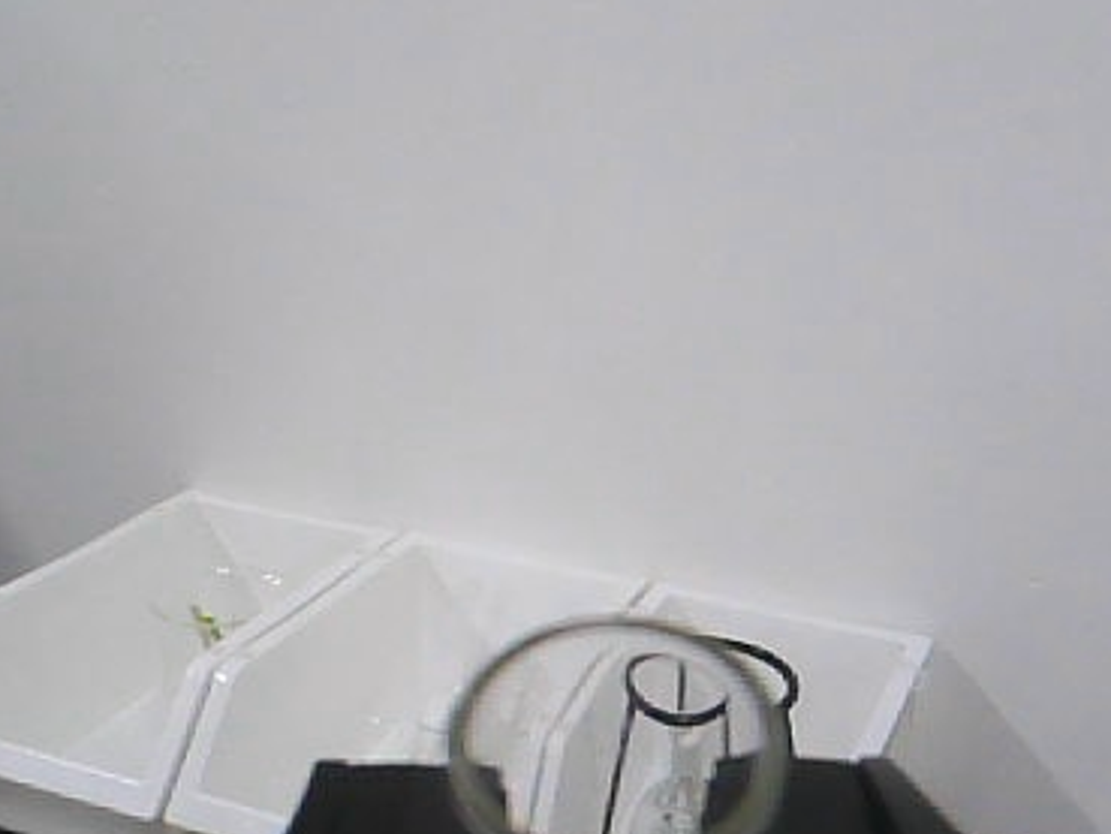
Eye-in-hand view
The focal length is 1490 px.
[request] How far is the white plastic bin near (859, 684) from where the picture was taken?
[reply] 78.7 cm
